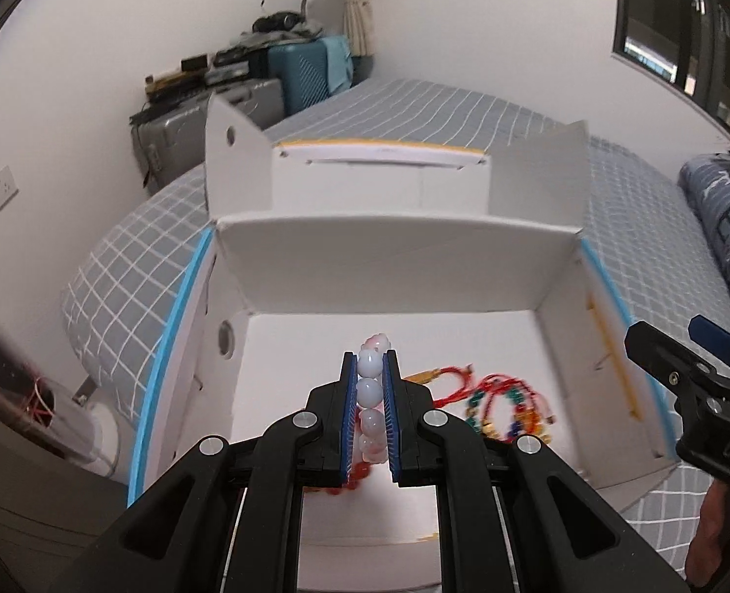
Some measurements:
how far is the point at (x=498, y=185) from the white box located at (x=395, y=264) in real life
10.8 inches
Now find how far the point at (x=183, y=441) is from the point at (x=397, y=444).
6.2 inches
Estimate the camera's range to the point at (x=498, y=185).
16.1 inches
